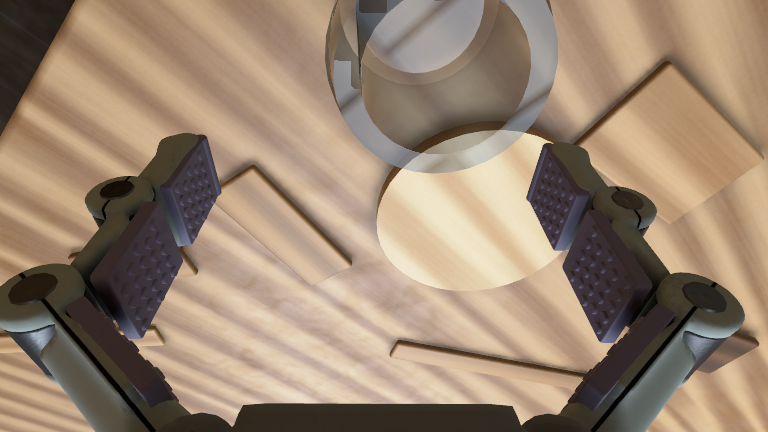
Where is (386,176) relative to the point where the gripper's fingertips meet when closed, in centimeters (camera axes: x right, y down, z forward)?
(0.5, -1.4, 18.8)

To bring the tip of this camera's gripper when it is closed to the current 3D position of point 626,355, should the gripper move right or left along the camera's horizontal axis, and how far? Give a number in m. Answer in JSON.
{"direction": "right", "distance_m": 0.046}

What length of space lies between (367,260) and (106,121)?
230 mm

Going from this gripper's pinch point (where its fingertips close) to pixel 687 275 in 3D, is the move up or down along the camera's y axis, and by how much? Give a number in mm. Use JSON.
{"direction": "down", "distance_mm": 29}

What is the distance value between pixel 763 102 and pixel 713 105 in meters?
0.041

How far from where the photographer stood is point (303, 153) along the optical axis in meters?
0.312

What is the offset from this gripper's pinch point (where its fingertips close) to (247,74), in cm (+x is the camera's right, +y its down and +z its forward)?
(-8.7, -7.7, 13.4)

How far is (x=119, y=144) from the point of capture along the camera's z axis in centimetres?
30.4

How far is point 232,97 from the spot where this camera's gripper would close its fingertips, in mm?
187

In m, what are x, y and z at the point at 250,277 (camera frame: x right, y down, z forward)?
(-0.128, 0.059, 0.398)

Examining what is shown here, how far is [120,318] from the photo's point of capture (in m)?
0.092

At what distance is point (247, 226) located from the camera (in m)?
0.346

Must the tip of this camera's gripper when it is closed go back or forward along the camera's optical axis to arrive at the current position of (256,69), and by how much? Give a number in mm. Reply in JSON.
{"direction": "forward", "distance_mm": 132}

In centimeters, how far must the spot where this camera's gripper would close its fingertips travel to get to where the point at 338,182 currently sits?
19.3

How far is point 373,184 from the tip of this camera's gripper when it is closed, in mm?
192

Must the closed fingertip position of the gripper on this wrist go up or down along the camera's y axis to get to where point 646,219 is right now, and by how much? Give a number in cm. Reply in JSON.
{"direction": "down", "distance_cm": 1.8}

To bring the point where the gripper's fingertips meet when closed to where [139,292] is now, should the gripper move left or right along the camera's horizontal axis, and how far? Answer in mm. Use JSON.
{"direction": "left", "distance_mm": 54}

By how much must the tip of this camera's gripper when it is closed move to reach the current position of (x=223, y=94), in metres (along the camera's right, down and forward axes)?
(-0.107, -0.066, 0.142)

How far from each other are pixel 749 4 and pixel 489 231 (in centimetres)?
21.7

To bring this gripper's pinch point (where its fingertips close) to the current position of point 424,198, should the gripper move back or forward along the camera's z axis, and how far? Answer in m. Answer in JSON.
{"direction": "forward", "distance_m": 0.185}
